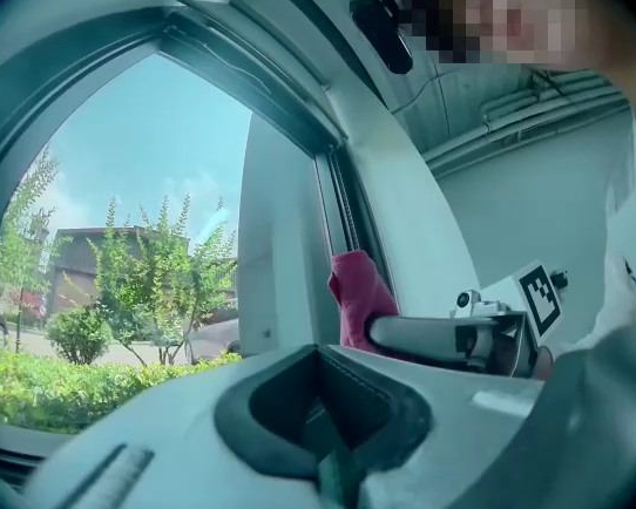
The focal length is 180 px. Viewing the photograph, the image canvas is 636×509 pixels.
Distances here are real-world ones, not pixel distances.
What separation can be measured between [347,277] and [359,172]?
0.602 meters

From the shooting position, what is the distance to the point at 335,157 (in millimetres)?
631

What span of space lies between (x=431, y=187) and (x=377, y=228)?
206 mm

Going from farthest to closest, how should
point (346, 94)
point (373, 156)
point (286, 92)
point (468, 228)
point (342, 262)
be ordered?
point (468, 228)
point (346, 94)
point (373, 156)
point (286, 92)
point (342, 262)

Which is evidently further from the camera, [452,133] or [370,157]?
[452,133]

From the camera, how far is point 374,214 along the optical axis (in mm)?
562

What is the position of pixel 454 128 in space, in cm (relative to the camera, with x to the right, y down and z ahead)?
(153.6, -140.9, 145.2)

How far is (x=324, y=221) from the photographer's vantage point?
58.2cm

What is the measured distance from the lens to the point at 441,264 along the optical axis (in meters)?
0.413

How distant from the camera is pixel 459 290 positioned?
14.72 inches

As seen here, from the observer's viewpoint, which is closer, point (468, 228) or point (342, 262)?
point (342, 262)

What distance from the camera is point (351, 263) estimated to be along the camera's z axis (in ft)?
0.461

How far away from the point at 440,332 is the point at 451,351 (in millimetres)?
18

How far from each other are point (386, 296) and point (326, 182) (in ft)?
1.829

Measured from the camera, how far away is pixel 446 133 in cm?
152.3

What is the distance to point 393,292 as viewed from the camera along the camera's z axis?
1.552ft

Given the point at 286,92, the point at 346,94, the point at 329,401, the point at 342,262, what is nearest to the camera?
the point at 329,401

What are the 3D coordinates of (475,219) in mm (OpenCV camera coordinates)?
(1600, -352, 1446)

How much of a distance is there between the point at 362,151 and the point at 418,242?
422 mm

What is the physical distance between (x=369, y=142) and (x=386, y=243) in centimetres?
42.0

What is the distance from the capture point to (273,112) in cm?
46.8

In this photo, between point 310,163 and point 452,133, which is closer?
point 310,163

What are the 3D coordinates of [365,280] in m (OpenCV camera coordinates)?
(0.038, 0.021, 0.137)
